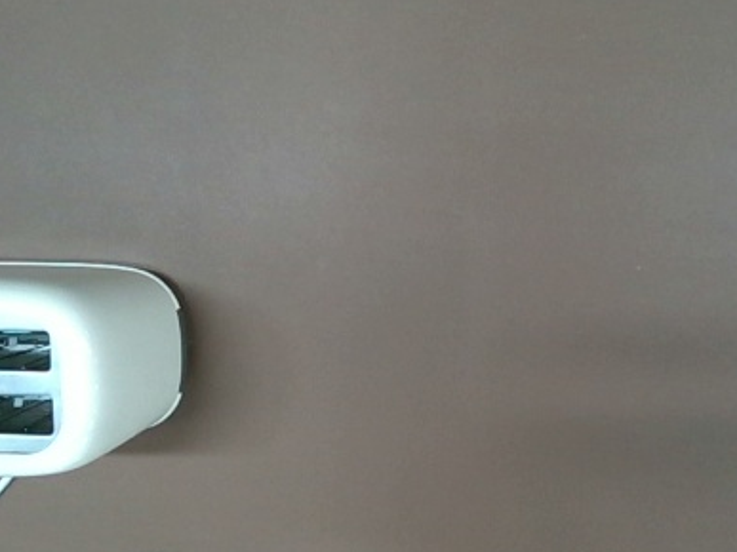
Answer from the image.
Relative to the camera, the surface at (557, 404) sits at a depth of 604 mm.
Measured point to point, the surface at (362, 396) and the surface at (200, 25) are 328 mm apart.
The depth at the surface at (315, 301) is 618 mm.
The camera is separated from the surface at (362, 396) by 619 mm.
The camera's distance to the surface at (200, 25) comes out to 616 mm.
